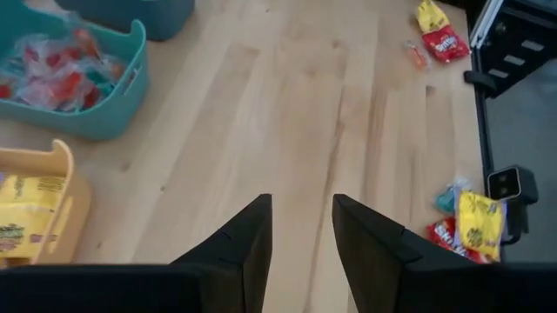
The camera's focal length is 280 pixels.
sideways and vertical correction to aim the gripper at the yellow packet at (480, 211)? Tell me briefly.
Approximately 246 mm to the right and 130 mm down.
up or down, end-effector frame, gripper line to the red candy packet at (441, 229), how far
Tell me briefly.
Roughly 149 mm down.
Give the lateral move that would center the gripper on the yellow bin at (33, 162). Tell me briefly.
About 255 mm to the left, I think.
how far left-right is the red candy packet at (441, 229) relative to the hand
Tell me briefly.
About 193 mm to the right.
Tell me whether the jaws would still fall short of the yellow bin at (33, 162) once pushed 200 mm along their axis.
No
How far does the hand need to go straight ahead to be even with the red candy packet at (441, 229)? Tell me briefly.
209 mm from the fingertips.
